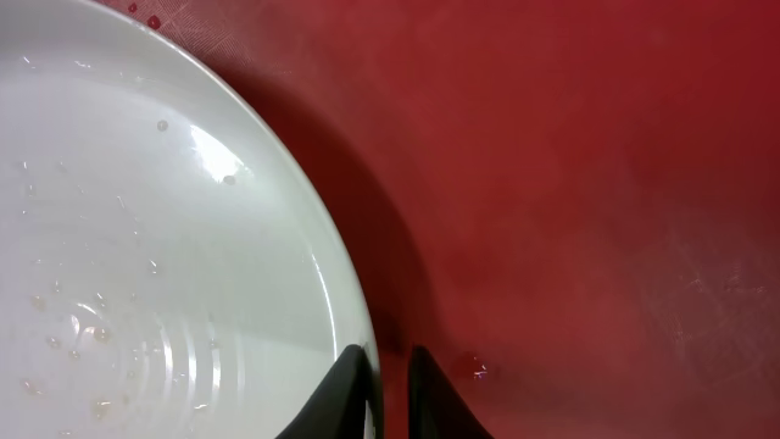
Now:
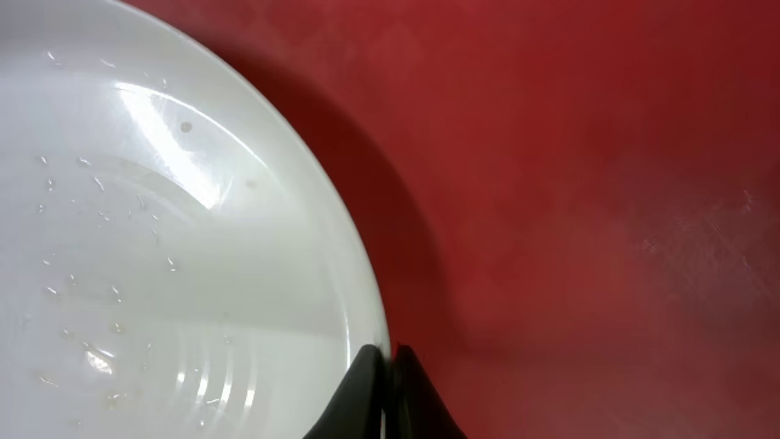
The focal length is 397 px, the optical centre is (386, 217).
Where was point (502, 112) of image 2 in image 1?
[631, 123]
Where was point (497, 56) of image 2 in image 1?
[637, 61]
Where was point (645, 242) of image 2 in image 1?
[763, 286]
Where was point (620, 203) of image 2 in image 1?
[744, 240]
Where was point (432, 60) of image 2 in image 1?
[564, 55]
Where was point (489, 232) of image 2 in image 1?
[592, 249]
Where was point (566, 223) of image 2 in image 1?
[678, 253]
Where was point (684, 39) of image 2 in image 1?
out of view
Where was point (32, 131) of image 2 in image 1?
[117, 67]
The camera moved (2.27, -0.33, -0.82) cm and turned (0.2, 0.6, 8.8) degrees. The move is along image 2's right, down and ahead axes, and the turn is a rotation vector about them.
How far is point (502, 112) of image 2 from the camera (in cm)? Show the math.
Match in image 1: (631, 123)
Lens distortion: small
Corrected for the turn = (631, 123) rotated by (-0.2, -0.6, -8.8) degrees = (608, 89)
Parallax in x = 608 - 502 = 106 px
Pixels from centre = 608 - 386 = 222 px
Depth = (focal length * move right - pixels from centre * move ahead) / parallax = (397 * 2.27 - 222 * (-0.82)) / 106 = (901.19 - (-182.04)) / 106 = 1083.23 / 106 = 10.2 cm
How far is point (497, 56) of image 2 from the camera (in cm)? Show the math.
Match in image 1: (637, 61)
Lens distortion: small
Corrected for the turn = (637, 61) rotated by (-0.2, -0.6, -8.8) degrees = (604, 28)
Parallax in x = 604 - 497 = 107 px
Pixels from centre = 604 - 386 = 218 px
Depth = (focal length * move right - pixels from centre * move ahead) / parallax = (397 * 2.27 - 218 * (-0.82)) / 107 = (901.19 - (-178.76)) / 107 = 1079.95 / 107 = 10.1 cm
